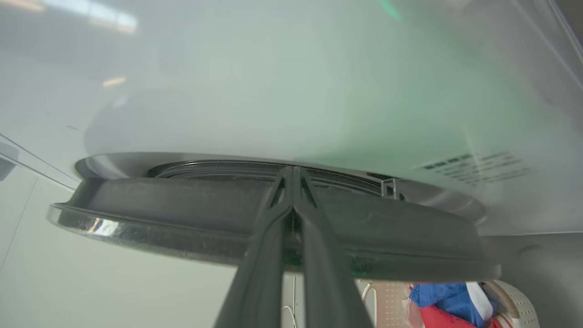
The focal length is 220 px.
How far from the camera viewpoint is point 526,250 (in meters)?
0.421

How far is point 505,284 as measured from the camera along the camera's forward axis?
1.167ft

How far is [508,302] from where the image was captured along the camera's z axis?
327 mm

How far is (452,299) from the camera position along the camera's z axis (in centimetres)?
41.5

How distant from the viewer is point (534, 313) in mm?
338

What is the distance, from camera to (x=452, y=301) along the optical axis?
415mm

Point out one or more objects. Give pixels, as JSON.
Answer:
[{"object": "door", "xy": [182, 204]}]

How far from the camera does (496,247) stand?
18.09 inches
